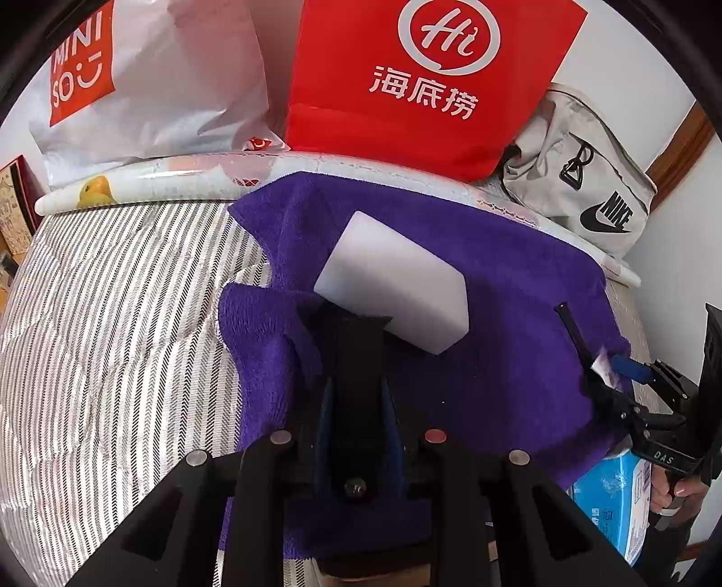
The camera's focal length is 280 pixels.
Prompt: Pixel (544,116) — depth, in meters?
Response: 0.199 meters

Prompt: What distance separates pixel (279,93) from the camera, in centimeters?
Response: 19.0 centimeters

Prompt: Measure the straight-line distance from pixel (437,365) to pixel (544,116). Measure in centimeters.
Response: 30.8 centimeters

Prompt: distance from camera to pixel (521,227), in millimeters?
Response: 210 millimeters

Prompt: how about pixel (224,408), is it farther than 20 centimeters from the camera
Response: no

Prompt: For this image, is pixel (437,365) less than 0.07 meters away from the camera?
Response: no

